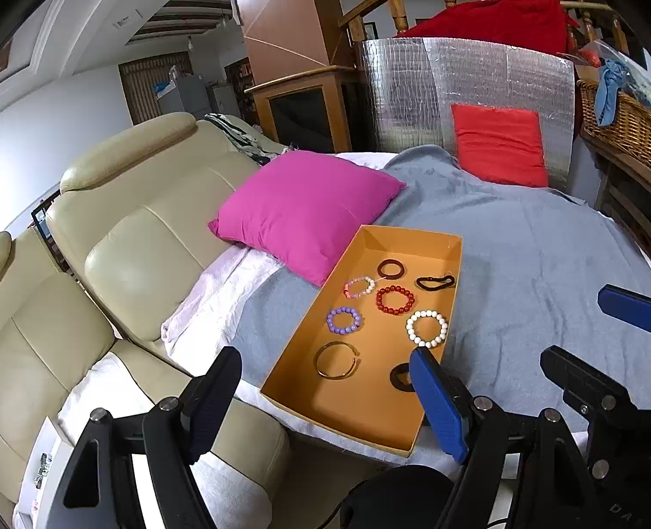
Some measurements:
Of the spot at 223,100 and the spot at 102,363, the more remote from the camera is the spot at 223,100.
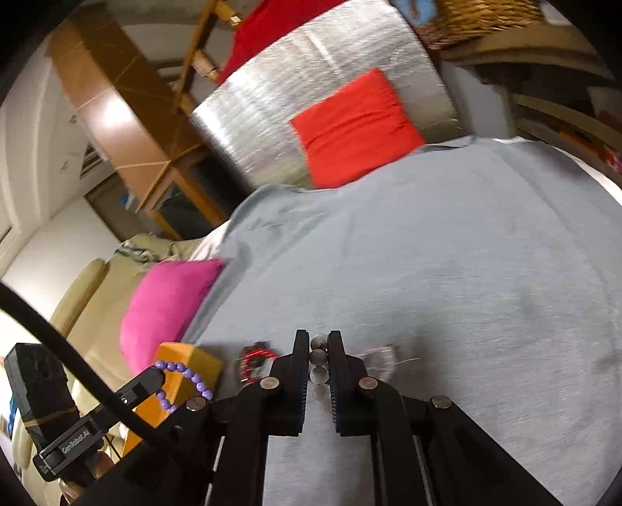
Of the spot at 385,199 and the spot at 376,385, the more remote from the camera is the spot at 385,199.
